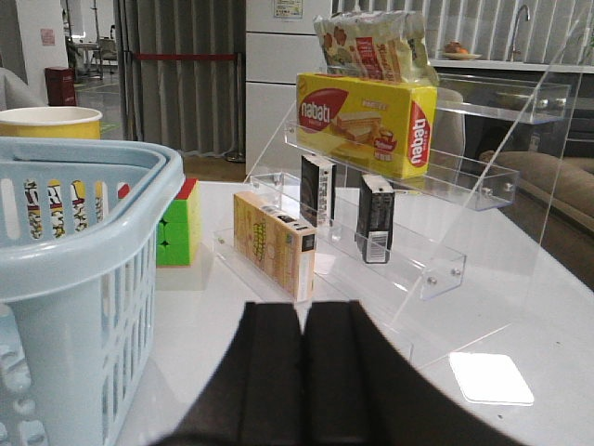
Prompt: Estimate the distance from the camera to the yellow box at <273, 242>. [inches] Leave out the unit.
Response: 20.4

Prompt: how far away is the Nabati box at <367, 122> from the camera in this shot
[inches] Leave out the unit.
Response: 19.3

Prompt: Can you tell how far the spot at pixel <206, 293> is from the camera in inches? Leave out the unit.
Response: 20.6

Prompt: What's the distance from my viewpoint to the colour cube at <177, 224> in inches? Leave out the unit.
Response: 21.7

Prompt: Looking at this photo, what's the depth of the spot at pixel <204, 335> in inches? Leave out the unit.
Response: 17.7

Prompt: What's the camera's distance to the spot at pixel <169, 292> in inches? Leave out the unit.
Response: 20.5

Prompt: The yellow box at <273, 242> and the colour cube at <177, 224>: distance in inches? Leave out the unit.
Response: 4.9

